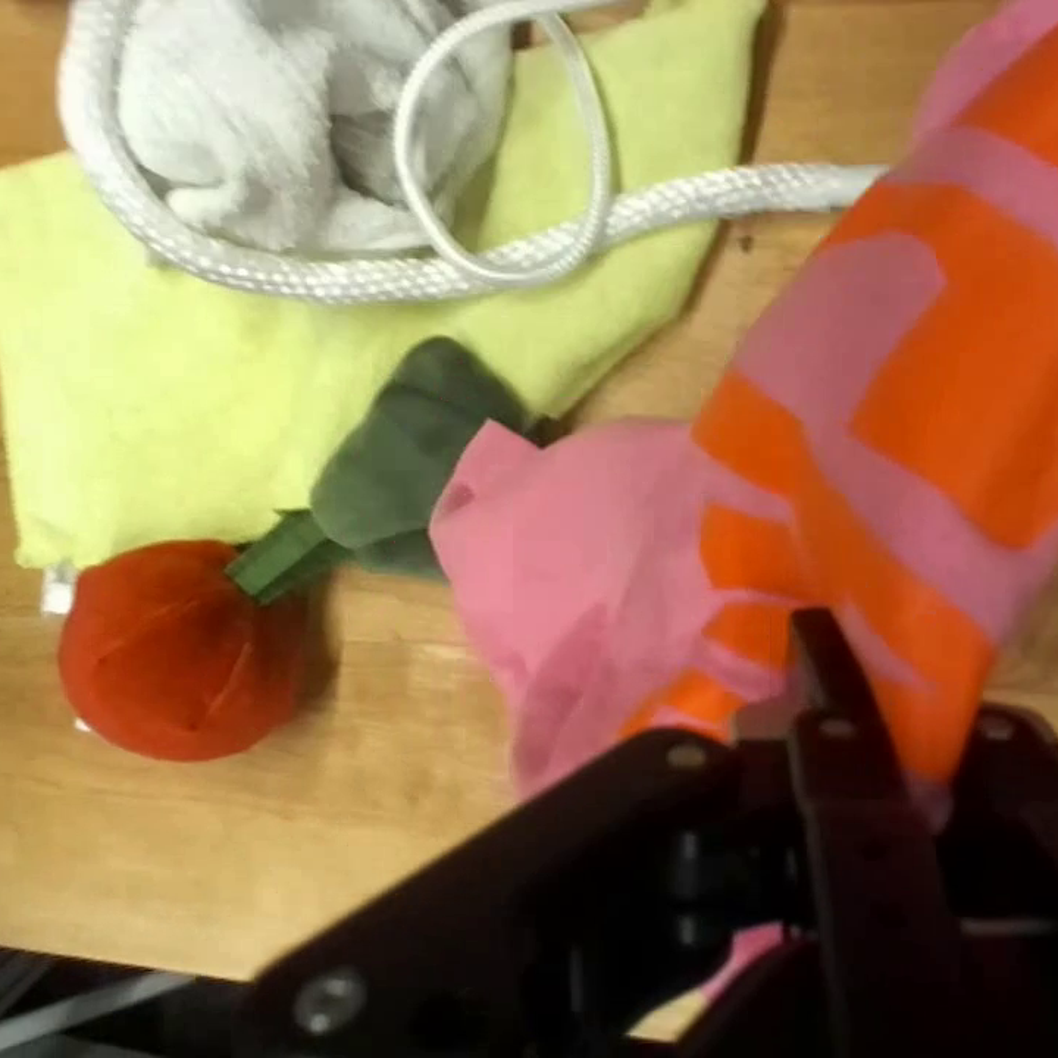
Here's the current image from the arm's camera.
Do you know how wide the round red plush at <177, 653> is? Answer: Around 10.1 centimeters
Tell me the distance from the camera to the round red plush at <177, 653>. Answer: Around 35.9 centimeters
